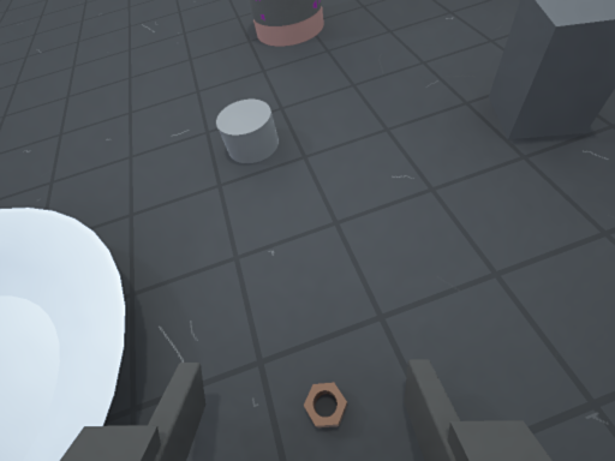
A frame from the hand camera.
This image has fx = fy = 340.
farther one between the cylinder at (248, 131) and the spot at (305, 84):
The spot at (305, 84)
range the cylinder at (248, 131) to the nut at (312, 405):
13.5 cm
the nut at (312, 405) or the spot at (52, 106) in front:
The nut at (312, 405)
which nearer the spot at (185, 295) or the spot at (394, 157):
The spot at (185, 295)
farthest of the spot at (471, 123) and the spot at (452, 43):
The spot at (452, 43)
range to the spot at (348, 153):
19.4 cm
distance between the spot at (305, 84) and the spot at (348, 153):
7.7 cm
